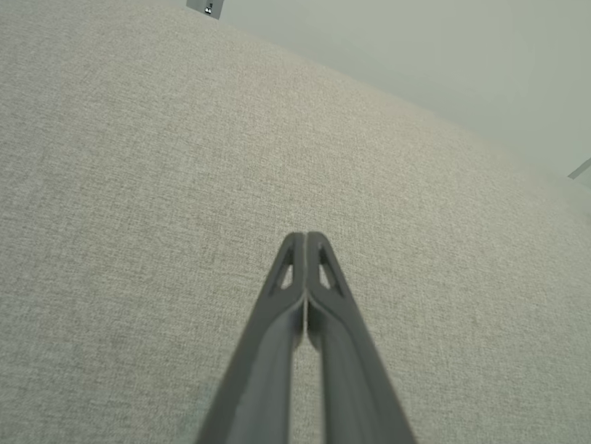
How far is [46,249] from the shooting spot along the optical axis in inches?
6.07

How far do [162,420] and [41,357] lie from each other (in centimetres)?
5.3

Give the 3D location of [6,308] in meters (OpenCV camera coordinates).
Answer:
(-0.115, 0.035, 0.137)

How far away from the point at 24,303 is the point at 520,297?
30.4 cm

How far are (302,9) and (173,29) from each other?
414 millimetres

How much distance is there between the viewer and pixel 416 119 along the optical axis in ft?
1.352

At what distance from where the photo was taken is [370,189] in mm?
265

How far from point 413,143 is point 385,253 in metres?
0.166

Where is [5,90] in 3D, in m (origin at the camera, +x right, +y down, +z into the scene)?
(-0.166, -0.075, 0.196)

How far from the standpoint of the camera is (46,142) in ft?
0.605

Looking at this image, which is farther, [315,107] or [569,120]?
[569,120]

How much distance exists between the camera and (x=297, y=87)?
13.08 inches

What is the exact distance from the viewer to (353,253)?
220 millimetres

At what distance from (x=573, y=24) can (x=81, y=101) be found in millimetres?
838

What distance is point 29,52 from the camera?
0.731 ft

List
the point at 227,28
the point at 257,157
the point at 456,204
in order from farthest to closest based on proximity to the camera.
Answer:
the point at 227,28 → the point at 456,204 → the point at 257,157

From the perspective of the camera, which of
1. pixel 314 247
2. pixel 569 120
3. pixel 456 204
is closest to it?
pixel 314 247

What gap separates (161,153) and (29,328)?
113mm

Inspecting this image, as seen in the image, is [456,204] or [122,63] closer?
[122,63]

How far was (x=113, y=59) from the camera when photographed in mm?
250

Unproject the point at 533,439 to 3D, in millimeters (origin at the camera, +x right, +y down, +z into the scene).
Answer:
(142, 130, 205)

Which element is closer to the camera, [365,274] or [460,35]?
[365,274]

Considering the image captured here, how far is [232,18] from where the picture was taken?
2.156 ft
